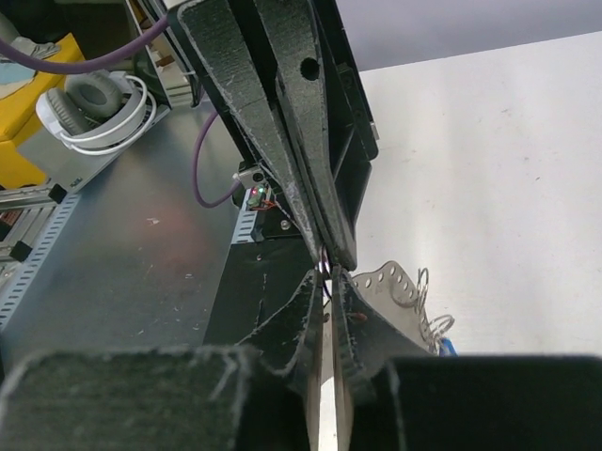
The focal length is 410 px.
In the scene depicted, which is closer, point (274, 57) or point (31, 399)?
point (31, 399)

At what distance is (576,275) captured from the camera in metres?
0.389

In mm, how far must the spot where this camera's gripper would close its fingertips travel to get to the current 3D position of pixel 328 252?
10

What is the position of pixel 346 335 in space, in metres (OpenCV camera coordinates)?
(0.010, 0.023, 0.085)

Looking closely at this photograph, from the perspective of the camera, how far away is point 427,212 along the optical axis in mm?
493

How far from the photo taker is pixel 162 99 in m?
0.807

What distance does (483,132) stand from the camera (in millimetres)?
542

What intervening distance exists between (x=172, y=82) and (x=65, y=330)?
49.3 cm

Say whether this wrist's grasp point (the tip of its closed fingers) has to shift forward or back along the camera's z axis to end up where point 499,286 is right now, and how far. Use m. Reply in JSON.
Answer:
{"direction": "forward", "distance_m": 0.261}

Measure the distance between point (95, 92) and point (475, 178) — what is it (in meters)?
0.720

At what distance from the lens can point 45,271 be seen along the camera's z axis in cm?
65.3

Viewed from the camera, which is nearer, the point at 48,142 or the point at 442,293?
the point at 442,293

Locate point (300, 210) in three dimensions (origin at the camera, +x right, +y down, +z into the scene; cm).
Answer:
(0.0, -0.5, 15.3)

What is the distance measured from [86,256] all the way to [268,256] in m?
0.310

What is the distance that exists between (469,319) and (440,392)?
0.410 meters

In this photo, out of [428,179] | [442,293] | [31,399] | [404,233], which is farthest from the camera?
[428,179]

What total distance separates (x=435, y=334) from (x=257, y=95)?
32.7 cm

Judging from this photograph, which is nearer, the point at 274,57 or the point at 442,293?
the point at 274,57

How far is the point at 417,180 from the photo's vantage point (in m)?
0.528

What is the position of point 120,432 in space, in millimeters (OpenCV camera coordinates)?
(-13, 15, 30)

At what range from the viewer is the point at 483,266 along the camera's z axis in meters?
0.427

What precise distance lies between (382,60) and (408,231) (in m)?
0.405

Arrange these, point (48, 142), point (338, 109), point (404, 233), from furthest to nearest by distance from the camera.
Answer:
point (48, 142) → point (404, 233) → point (338, 109)

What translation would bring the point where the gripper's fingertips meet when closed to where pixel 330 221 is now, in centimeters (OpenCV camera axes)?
(0.1, -2.1, 0.3)

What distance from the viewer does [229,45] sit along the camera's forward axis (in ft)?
0.523

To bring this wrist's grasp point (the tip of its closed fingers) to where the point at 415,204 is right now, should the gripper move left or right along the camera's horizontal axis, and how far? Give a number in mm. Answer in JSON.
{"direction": "right", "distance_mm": 135}

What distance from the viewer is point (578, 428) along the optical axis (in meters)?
0.028
